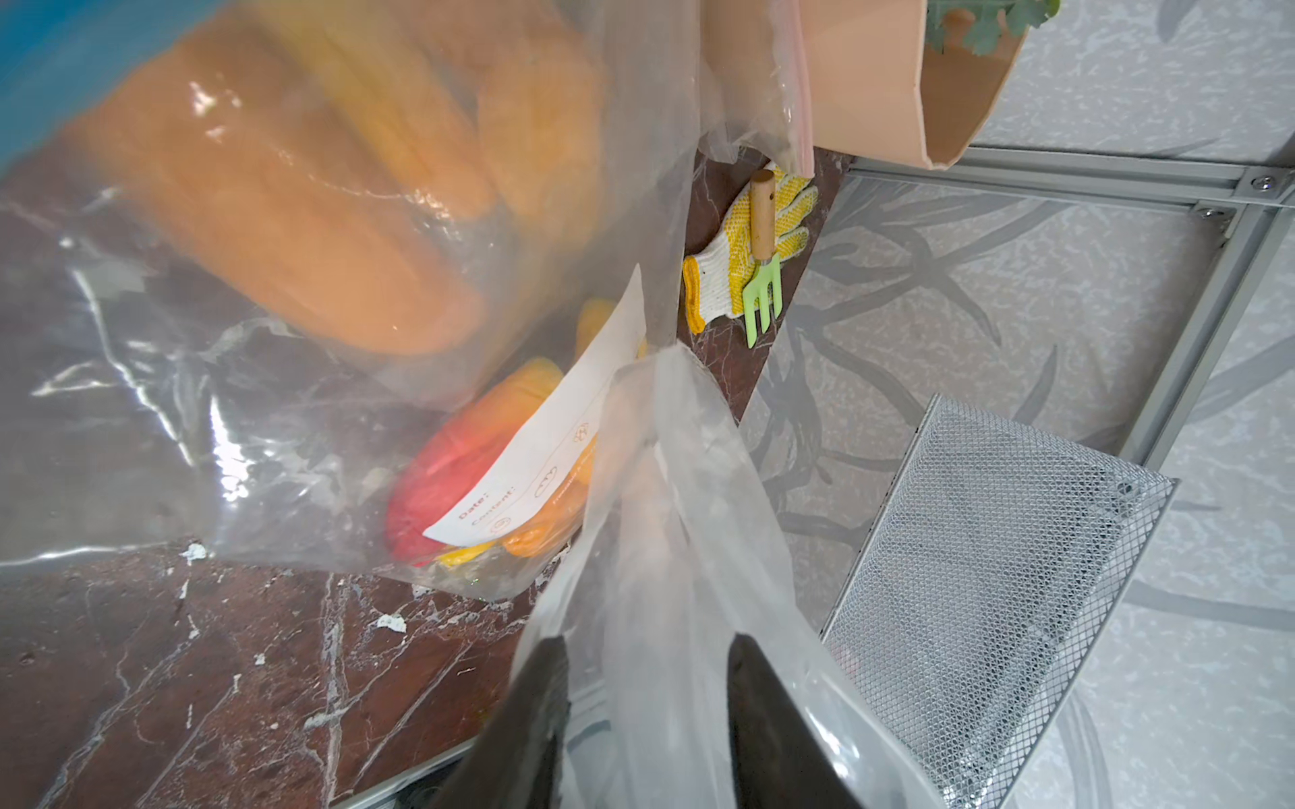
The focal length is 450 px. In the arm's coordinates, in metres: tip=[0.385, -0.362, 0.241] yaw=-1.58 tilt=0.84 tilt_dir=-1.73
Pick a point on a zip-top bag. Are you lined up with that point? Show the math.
Zip-top bag: at (139, 350)
Going straight down, the gripper lands at: (305, 334)
Offset right in the picture ≈ -0.054 m
Offset up in the picture ≈ 0.013 m, ignoring height (the point only appears below the landing spot because of the viewpoint)
Picture right, in the arm's axes = (cos(yaw), sin(yaw)) = (cos(-1.58), sin(-1.58)) = (-0.009, -1.000)
Picture up, in the arm's axes = (-sin(yaw), cos(yaw)) = (1.000, -0.009)
Move = offset right × picture right + offset up × picture up = -0.054 × (-0.009, -1.000) + 0.013 × (1.000, -0.009) = (0.013, 0.054) m
Goal = tip + move = (0.385, -0.362) + (0.013, 0.054) = (0.398, -0.308) m
Length of the move = √(0.013² + 0.054²) = 0.056 m
Lined up (within 0.02 m)? 0.056 ≥ 0.02, so no
